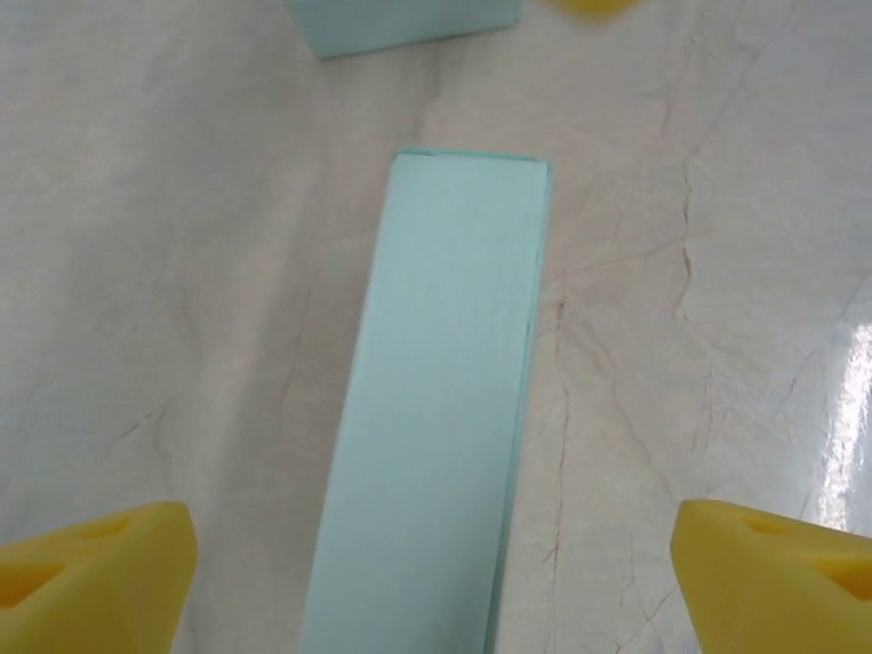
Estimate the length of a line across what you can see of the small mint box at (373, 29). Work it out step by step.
Physical size: about 9.2 cm
Endpoints: (301, 29), (495, 29)
Size in the image = 495 - 301 = 194 px
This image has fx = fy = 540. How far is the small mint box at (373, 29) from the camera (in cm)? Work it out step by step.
Depth = focal length * physical size / size in the image = 540 * 9.2 / 194 = 25.6 cm
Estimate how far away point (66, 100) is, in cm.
29.3
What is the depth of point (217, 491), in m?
0.23
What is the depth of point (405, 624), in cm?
11.1
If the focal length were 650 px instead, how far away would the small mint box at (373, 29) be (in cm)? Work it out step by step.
Depth = focal length * physical size / size in the image = 650 * 9.2 / 194 = 30.8 cm
